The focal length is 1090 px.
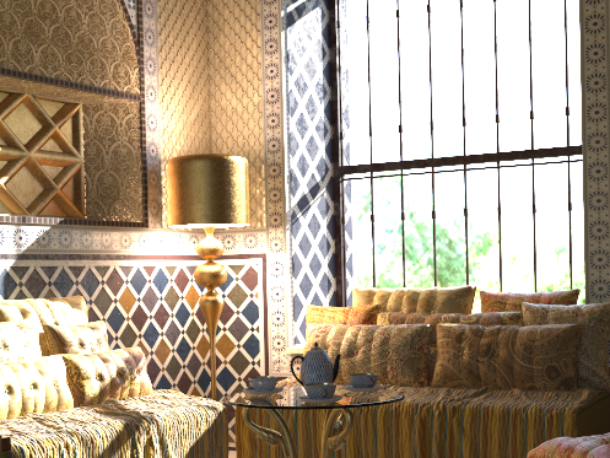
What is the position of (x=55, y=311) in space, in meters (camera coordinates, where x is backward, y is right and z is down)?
(-8.40, -1.95, 0.64)

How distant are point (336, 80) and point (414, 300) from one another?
2.87 m

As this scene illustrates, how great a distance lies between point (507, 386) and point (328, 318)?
1825 millimetres

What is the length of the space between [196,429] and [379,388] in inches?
79.2

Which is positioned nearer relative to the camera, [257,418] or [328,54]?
[257,418]

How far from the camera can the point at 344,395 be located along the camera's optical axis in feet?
21.3

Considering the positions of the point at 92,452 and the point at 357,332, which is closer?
the point at 92,452

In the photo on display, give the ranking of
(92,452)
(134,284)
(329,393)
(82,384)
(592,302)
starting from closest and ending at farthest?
(329,393)
(92,452)
(82,384)
(592,302)
(134,284)

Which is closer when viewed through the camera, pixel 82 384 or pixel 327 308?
pixel 82 384

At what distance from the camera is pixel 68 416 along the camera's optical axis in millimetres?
7465

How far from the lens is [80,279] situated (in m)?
9.07

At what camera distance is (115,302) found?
9458mm

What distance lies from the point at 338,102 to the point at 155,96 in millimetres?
2064

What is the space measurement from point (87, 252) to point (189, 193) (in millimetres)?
1050

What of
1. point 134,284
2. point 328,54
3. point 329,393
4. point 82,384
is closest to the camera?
point 329,393

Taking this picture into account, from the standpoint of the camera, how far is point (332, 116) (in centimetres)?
1126

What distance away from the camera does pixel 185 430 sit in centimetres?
802

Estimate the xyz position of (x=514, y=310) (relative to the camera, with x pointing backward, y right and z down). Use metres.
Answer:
(-9.02, 1.72, 0.67)

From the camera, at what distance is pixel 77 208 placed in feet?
31.2

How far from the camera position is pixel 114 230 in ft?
31.1

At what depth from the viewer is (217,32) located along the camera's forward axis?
427 inches

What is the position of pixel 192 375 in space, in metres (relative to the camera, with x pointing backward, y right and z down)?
(-10.39, -1.09, 1.41)

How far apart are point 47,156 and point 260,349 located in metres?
2.83
